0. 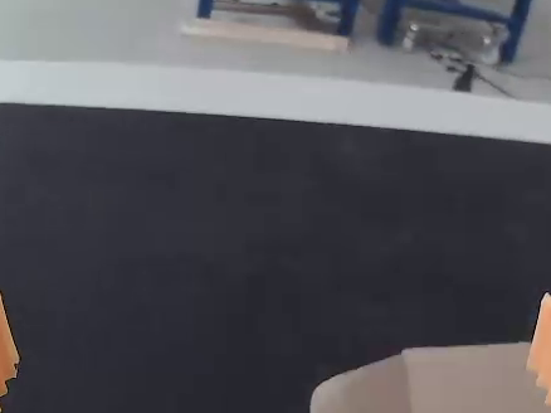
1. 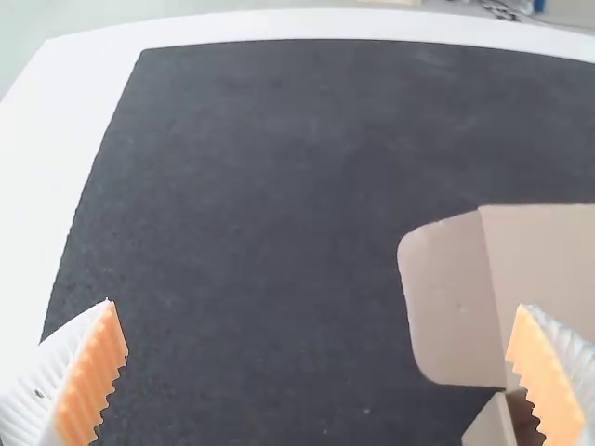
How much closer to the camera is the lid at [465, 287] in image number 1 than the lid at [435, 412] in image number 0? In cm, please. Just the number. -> 9.1
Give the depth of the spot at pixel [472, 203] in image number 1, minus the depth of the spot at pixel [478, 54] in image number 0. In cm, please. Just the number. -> -295.2
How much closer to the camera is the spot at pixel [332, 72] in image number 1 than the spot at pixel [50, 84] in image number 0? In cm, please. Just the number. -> 18.9
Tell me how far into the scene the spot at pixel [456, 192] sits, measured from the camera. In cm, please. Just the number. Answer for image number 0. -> 82.0
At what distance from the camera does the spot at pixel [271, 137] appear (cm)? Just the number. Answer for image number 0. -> 85.8
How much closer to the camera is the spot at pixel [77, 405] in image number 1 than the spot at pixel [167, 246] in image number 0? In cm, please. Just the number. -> 56.2
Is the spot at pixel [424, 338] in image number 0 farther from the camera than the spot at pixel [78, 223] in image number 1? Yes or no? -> yes
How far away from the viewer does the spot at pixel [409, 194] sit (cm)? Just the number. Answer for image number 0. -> 80.0
